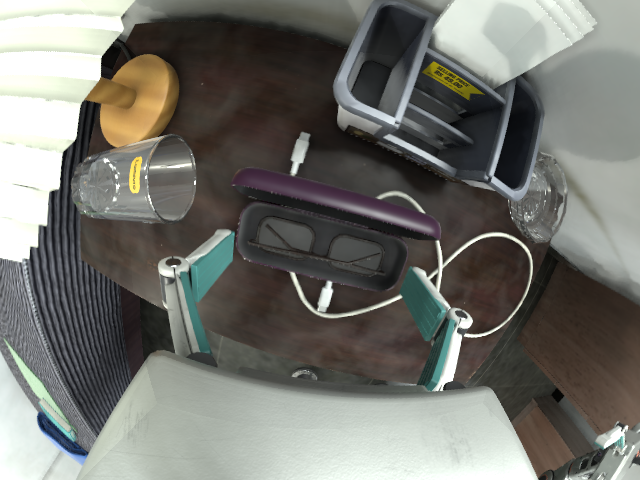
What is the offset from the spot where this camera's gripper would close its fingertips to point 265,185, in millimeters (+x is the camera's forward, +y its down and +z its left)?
(-38, -51, 32)

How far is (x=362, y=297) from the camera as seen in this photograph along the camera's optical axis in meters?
0.231

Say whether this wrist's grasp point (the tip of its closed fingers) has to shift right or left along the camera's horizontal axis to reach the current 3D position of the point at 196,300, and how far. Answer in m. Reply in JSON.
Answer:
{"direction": "left", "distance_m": 0.070}

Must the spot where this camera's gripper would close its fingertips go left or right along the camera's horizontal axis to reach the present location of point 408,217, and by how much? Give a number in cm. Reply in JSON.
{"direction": "right", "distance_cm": 5.3}

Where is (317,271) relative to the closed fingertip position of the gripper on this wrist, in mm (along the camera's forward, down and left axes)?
(40, 8, 3)

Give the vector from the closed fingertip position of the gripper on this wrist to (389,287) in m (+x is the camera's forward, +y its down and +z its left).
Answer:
(0.036, 0.023, -0.062)

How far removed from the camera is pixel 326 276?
0.208m

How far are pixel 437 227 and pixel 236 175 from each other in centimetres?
13.1

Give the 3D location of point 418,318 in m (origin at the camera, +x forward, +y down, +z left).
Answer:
(0.144, 0.052, -0.065)

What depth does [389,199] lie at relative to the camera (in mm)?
206

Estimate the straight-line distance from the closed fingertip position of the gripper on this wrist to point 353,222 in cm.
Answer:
4.6

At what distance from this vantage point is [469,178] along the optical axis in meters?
0.136

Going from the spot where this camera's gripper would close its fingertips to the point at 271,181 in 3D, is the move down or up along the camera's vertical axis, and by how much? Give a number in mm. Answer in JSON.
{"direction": "up", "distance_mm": 53}

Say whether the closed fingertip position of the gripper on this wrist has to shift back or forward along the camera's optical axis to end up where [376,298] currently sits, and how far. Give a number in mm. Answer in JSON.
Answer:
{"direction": "forward", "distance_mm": 60}

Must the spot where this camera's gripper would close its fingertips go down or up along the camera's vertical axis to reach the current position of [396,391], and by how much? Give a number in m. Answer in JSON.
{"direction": "down", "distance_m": 0.022}

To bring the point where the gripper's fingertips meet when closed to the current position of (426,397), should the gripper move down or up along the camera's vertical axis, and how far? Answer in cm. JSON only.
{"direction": "down", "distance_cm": 2.0}

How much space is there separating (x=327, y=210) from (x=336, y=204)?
0.166 feet

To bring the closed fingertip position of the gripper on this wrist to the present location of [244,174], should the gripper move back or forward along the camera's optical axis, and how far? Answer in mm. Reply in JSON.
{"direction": "back", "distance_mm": 37}

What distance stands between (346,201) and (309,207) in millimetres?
54

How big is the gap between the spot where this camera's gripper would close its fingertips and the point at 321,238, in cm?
4.2
